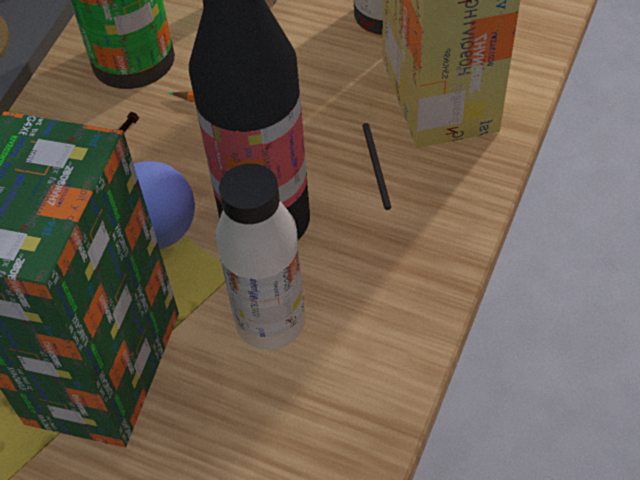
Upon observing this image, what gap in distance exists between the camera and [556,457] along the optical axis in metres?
1.160

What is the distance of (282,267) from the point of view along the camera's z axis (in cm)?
51.4

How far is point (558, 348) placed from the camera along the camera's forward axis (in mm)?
1249

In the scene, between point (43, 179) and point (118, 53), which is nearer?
point (43, 179)

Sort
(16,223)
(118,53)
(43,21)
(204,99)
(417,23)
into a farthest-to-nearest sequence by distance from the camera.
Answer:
(43,21)
(118,53)
(417,23)
(204,99)
(16,223)

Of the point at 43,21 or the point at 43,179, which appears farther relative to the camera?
the point at 43,21

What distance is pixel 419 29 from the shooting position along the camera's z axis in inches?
23.11

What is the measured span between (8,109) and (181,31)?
14.6cm

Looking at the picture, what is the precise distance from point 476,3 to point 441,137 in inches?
4.52

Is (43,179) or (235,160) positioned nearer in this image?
(43,179)

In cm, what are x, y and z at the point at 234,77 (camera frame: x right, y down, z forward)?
(-4.5, -8.5, 49.9)

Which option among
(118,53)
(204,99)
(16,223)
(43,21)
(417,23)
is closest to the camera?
(16,223)

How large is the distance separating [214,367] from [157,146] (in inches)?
7.34

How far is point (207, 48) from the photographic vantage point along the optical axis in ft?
1.629

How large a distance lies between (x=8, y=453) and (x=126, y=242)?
0.501ft

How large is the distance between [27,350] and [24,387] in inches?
1.88

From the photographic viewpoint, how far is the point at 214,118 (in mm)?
524

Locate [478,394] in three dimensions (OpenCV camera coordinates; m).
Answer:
(0.202, 0.197, 1.215)

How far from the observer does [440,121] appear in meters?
0.648

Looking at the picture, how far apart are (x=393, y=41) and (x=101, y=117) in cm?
21.9

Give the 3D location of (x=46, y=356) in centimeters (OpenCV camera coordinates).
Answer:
(-13.3, 5.7, 46.5)

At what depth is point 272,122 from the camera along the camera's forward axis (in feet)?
1.724

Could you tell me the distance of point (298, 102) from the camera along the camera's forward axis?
0.540 meters
